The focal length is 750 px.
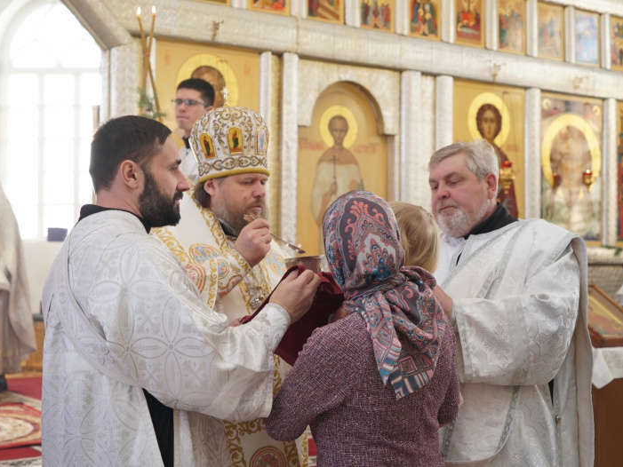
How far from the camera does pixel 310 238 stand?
9.41 metres

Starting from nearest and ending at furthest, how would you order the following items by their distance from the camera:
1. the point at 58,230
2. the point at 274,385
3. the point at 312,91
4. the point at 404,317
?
the point at 404,317 → the point at 274,385 → the point at 312,91 → the point at 58,230

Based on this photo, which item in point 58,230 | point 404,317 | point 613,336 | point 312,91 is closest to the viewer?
point 404,317

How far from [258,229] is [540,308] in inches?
42.4

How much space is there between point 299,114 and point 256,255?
6818 mm

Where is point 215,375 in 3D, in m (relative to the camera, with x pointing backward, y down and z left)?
(-1.90, 0.36, 0.24)

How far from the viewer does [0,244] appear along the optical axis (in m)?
8.65

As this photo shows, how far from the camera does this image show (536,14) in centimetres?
1134

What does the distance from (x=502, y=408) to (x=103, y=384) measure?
1532 millimetres

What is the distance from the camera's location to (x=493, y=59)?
35.7 ft

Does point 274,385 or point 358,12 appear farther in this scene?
point 358,12

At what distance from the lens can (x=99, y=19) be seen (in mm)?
7798

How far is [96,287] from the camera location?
194 centimetres

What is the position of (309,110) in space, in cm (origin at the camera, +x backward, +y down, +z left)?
(-926, -152, 2)

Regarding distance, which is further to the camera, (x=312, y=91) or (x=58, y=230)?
(x=58, y=230)

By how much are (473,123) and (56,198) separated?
6.93 metres

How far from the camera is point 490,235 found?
318cm

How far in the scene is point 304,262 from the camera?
238 centimetres

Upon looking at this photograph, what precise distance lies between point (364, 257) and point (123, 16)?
683 cm

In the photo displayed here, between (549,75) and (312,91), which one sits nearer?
(312,91)

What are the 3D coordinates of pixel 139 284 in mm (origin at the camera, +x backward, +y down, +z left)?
(-1918, 131, 439)

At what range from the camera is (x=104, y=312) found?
6.26ft

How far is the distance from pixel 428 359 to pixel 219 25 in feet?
23.8
